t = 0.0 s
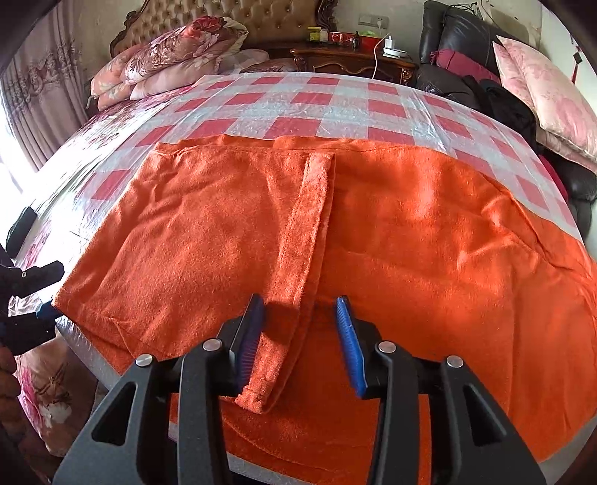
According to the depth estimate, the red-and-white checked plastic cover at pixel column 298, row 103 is 291 mm from the camera.
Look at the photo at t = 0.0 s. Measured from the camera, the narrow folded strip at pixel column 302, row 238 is 142 mm away.
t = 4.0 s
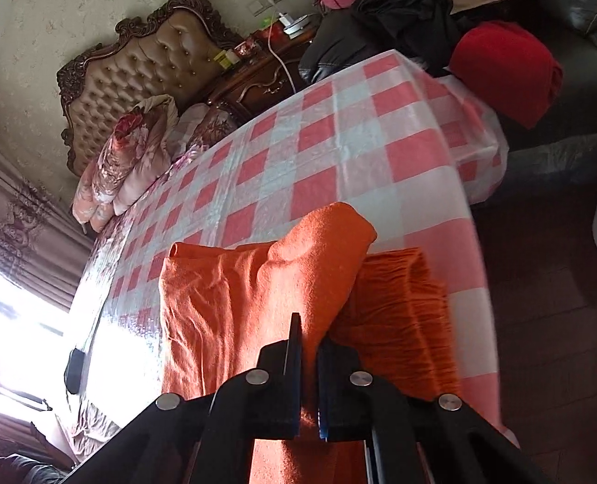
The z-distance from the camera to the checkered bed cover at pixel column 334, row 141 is 324 mm.
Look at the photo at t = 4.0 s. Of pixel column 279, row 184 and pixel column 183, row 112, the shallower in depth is pixel column 279, row 184.
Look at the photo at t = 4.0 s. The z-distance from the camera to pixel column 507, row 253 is 642 mm.
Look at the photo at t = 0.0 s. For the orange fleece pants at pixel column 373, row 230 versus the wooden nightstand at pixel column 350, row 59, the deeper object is the wooden nightstand.
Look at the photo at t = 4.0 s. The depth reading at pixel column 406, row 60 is 361 mm.
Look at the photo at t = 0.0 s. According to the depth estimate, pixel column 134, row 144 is 281 mm from the camera.
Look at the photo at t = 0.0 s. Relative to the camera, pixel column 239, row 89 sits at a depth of 356 mm.
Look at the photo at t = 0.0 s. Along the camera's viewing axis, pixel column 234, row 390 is 64 mm out.
